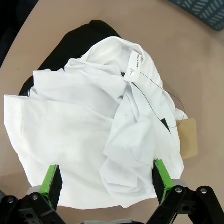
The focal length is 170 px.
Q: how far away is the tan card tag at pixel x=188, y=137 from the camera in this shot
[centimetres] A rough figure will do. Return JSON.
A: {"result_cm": 21}
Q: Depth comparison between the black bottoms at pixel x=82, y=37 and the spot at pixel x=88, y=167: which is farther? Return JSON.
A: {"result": "black bottoms at pixel x=82, y=37"}
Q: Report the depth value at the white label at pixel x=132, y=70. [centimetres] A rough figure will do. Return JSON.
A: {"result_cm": 17}
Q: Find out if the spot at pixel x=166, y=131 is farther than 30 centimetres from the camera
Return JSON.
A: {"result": false}
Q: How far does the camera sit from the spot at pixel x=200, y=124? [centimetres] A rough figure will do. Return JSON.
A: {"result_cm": 26}
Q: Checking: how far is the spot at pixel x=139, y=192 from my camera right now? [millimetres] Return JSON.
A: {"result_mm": 177}
